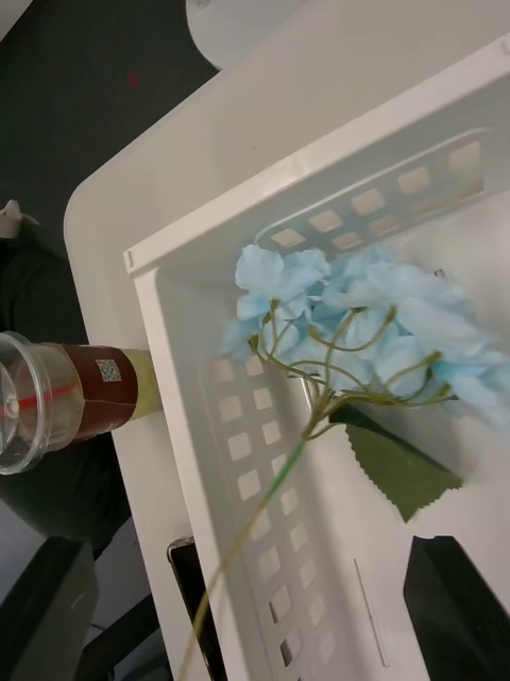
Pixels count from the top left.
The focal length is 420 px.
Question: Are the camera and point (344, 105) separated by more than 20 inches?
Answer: Nope

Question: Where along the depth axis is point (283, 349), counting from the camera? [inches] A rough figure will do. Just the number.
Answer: 10

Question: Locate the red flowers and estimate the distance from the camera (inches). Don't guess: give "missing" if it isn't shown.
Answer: missing

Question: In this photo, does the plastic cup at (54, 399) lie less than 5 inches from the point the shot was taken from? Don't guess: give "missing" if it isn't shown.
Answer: Nope

